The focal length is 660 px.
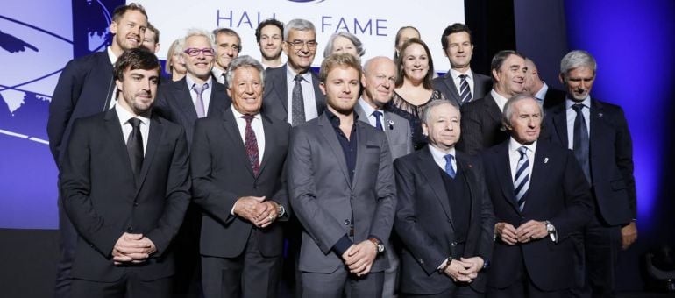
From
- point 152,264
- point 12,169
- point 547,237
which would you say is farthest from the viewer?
point 12,169

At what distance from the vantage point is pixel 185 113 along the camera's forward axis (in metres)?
3.63

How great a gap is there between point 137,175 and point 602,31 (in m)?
4.36

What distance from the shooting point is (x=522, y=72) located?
400cm

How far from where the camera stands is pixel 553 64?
586 cm

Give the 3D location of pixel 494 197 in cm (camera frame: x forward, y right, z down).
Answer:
(342, 81, 25)

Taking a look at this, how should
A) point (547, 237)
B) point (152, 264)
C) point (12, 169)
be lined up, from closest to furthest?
point (152, 264), point (547, 237), point (12, 169)

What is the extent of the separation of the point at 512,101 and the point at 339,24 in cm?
229

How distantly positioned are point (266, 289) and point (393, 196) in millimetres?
748

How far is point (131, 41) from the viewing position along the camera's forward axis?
356 cm

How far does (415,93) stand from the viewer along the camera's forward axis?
3.94 m

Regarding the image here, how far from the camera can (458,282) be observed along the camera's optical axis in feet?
10.2

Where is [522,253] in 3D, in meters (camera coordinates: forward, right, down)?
(3.31, 0.92, 0.52)

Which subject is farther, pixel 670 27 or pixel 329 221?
pixel 670 27

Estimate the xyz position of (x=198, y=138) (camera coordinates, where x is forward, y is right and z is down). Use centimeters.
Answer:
(321, -67, -5)

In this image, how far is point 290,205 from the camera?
3.19m

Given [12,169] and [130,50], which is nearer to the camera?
[130,50]

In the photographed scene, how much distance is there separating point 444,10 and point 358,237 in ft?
10.8

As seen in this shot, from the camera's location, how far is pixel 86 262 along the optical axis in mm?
2736

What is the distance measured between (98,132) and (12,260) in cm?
226

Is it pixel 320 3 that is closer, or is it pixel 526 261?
pixel 526 261

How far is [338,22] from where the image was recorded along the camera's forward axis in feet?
18.1

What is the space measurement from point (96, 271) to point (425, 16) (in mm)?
3770
